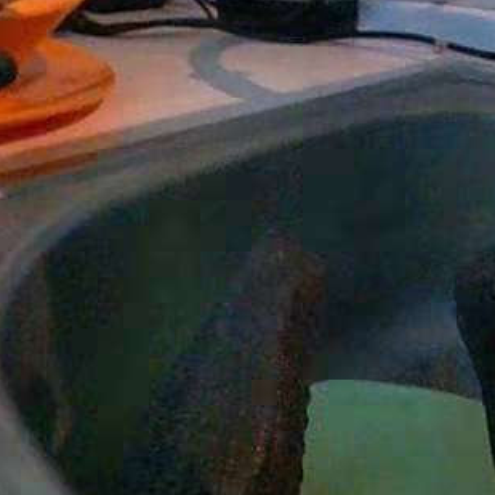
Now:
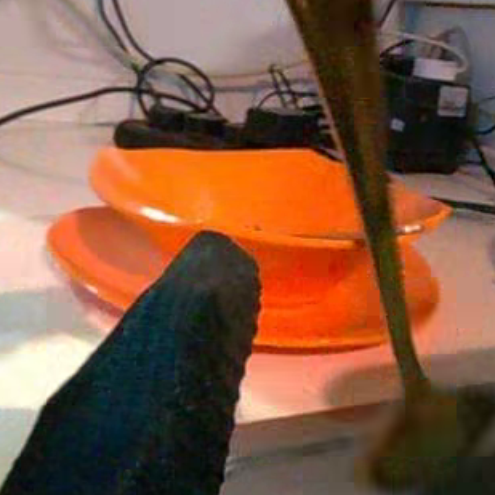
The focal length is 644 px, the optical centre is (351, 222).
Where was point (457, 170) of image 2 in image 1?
[166, 3]
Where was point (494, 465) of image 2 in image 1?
[160, 193]
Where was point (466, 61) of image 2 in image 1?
out of view
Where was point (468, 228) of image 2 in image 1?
[173, 42]
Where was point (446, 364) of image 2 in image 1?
[121, 133]
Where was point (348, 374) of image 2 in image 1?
[6, 155]
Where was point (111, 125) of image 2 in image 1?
out of view
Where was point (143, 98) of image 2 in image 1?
out of view
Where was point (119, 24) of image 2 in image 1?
out of view
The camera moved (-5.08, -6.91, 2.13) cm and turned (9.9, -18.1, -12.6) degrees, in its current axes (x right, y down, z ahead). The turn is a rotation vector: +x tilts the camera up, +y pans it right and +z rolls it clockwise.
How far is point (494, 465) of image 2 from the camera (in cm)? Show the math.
In image 1: (160, 193)
Lens distortion: small
Without the rotation = (160, 193) rotated by (-9.9, 18.1, 12.6) degrees = (366, 286)
Shift in y = 286 − 465 = -179 px
Pixels from centre = 286 − 222 = 64 px
Depth = (focal length × move down − pixels from centre × move ahead) ÷ shift = (644 × (-6.91) − 64 × 2.13) ÷ (-179) = (-4450.04 − 136.32) ÷ (-179) = -4586.36 ÷ (-179) = 25.6 cm
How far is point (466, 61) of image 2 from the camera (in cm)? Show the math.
In image 1: out of view, so can't triangulate
Depth ≈ 75.5 cm
